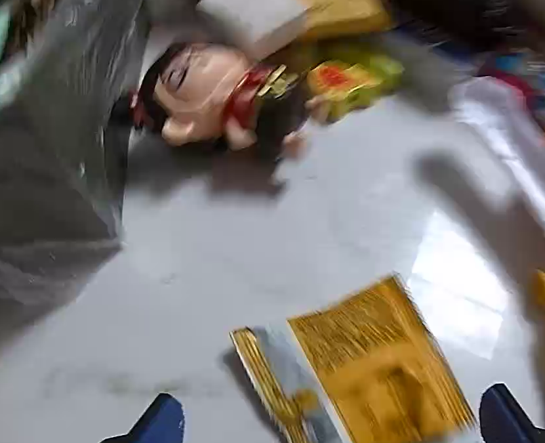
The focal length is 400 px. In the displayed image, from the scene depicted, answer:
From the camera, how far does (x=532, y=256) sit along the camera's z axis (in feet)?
0.552

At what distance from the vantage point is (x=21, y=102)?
11.6 cm

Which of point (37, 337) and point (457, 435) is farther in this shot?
point (37, 337)

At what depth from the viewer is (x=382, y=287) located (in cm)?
16.0

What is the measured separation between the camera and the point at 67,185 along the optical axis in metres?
0.152

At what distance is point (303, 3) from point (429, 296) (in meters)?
0.167

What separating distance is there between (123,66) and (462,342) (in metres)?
0.237

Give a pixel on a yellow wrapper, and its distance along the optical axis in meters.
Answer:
[368, 384], 0.140 meters

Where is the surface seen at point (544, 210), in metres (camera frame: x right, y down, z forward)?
(0.121, -0.009, 0.152)

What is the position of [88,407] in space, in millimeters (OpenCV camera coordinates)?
(-82, 75, 147)

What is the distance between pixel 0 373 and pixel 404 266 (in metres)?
0.203

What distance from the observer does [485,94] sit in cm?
17.6

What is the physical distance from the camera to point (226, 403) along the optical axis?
0.145 metres

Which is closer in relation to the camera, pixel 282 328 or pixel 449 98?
pixel 282 328

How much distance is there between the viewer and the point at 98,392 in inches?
5.90

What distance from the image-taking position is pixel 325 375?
0.144 meters

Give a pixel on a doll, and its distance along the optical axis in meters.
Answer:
[210,100], 0.187 meters

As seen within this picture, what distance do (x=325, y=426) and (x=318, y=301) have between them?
5.2 cm

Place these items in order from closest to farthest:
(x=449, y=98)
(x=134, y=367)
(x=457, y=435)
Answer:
(x=457, y=435) < (x=134, y=367) < (x=449, y=98)
